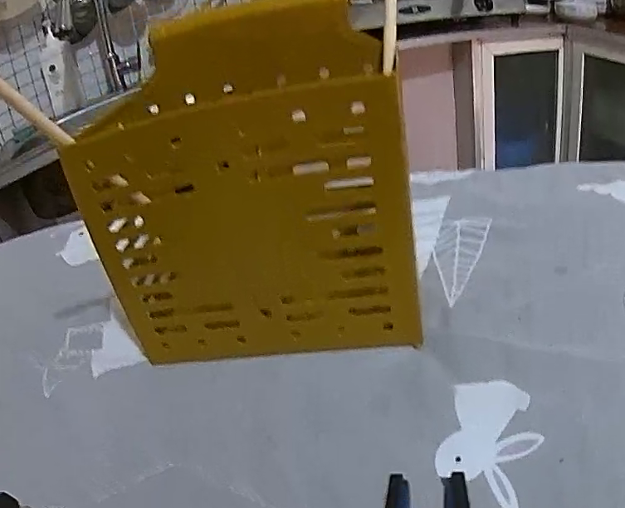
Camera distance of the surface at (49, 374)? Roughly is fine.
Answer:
Its depth is about 28 cm.
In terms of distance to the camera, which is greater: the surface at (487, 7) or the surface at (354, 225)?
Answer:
The surface at (487, 7) is further.
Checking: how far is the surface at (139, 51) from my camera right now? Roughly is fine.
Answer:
It's roughly 135 cm from the lens.
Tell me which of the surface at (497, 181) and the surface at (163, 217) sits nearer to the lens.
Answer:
The surface at (163, 217) is in front.
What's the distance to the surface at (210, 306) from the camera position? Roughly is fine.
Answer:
Looks like 25 cm.
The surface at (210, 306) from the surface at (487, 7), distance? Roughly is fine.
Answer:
126 cm or so.
